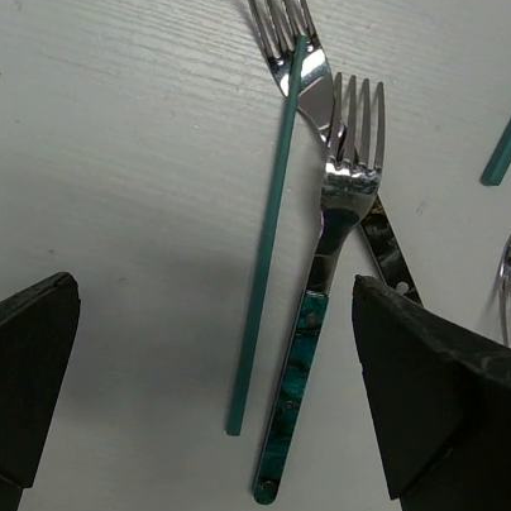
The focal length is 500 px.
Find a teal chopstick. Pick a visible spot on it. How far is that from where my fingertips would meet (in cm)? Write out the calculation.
Where the fingertips would meet: at (212, 287), depth ≈ 14.9 cm
Teal chopstick: at (289, 115), depth ≈ 21.7 cm
Forward = object depth − fingertip depth = 21.7 − 14.9 = 6.8 cm
Right of the fingertips ≈ 3.1 cm
Down from the fingertips ≈ -6.7 cm
Distance = √(forward² + right² + down²) = √(6.8² + 3.1² + (-6.7)²) = 10.0 cm
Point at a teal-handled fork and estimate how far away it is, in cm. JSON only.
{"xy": [350, 178], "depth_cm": 21.0}
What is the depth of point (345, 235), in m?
0.219
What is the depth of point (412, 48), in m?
0.218
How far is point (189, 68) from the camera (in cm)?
21.2
